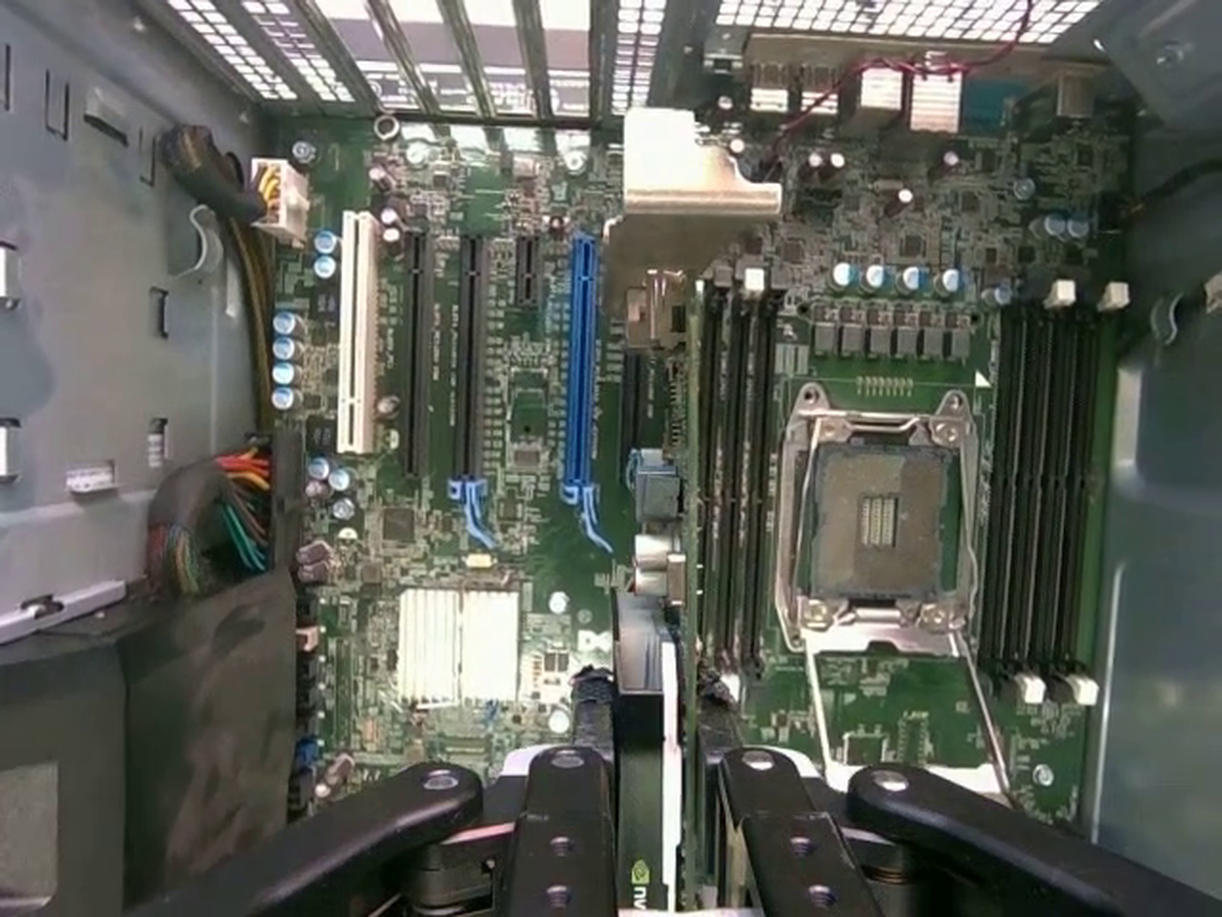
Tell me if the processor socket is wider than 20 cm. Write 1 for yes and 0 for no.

0

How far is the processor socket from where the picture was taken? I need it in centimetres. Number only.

28.8

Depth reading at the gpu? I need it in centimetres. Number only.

14.0

